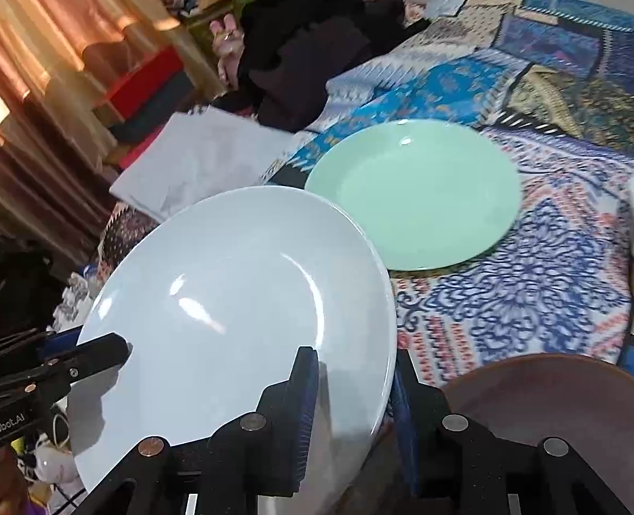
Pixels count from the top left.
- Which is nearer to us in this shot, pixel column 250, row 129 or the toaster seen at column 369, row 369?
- I can't tell, because I don't see any toaster.
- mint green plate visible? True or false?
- true
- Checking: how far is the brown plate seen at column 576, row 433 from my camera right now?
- approximately 11.2 cm
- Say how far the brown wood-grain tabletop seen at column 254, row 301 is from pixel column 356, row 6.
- There isn't a brown wood-grain tabletop in this view.
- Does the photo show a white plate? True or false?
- true
